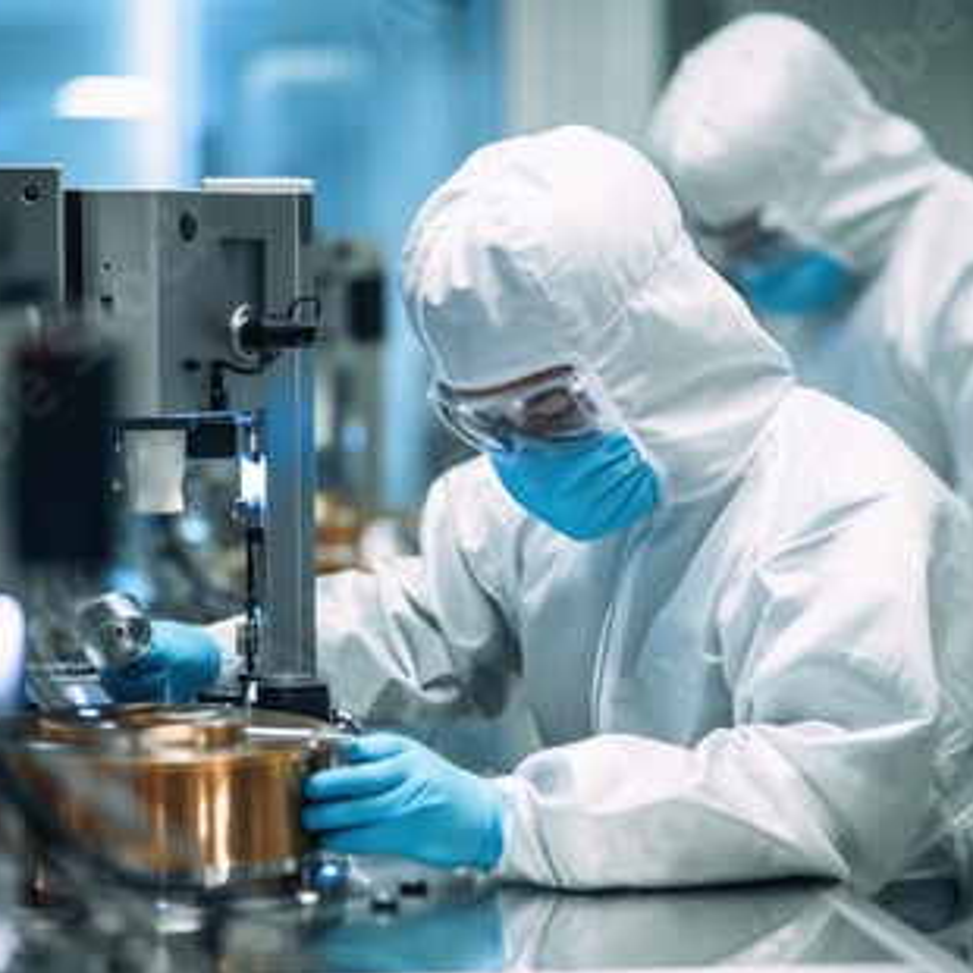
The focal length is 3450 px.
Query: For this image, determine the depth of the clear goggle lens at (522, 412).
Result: It's about 3.12 m away.
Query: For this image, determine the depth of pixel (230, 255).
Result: It's about 3.03 m away.
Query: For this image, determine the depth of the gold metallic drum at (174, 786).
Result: It's about 2.70 m away.
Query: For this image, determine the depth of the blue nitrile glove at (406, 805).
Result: It's about 2.83 m away.
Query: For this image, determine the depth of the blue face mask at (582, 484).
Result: It's about 3.15 m away.
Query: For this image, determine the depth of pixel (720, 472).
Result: It's about 3.18 m away.
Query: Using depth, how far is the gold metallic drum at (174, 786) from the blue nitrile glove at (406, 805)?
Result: The distance is about 0.22 m.
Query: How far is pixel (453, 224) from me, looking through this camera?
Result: Around 3.10 m.
